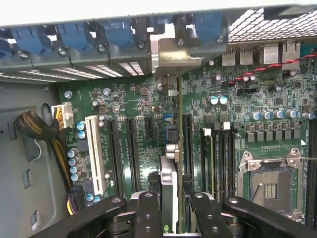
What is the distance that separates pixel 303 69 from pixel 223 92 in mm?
91

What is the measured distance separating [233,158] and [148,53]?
0.17m

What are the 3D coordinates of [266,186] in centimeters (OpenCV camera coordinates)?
(12.7, 7.6, 22.6)

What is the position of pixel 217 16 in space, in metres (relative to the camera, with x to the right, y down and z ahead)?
(0.026, -0.046, 0.085)

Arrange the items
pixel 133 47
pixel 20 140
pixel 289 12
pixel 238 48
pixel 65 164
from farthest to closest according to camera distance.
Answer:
1. pixel 65 164
2. pixel 238 48
3. pixel 20 140
4. pixel 133 47
5. pixel 289 12

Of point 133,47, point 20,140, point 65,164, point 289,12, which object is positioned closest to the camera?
point 289,12

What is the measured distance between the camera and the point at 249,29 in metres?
0.14

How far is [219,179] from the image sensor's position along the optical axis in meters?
0.22

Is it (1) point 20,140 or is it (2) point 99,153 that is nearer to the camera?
(1) point 20,140

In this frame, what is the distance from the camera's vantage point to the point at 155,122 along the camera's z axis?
215mm

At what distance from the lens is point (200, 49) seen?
0.332 ft

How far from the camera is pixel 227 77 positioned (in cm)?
21.0

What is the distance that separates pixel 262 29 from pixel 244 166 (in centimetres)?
14.5

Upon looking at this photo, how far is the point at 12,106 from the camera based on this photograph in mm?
150

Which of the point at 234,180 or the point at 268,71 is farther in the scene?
the point at 234,180

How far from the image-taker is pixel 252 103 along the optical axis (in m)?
0.21

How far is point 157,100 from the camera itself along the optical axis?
0.21m

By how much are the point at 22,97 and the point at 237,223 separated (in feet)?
0.59

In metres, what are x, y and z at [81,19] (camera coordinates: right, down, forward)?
(-0.024, -0.032, 0.060)

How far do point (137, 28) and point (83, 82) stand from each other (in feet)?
0.42

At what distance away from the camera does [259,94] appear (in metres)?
0.21

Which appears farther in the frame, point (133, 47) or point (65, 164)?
point (65, 164)

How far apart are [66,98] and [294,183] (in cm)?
27.9
